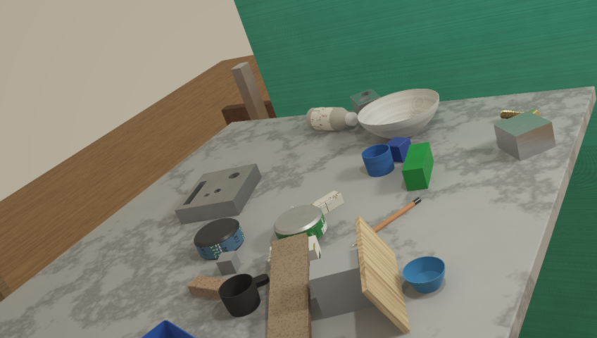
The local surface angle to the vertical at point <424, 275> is 89 deg.
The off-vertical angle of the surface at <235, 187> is 89 deg.
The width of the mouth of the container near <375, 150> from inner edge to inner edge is 2.0 in.
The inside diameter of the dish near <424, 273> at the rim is 2.1 in.
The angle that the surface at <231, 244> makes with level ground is 90 deg.
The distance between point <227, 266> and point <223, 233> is 3.1 in.
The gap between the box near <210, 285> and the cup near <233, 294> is 1.0 in.
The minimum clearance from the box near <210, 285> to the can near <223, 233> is 2.5 in.
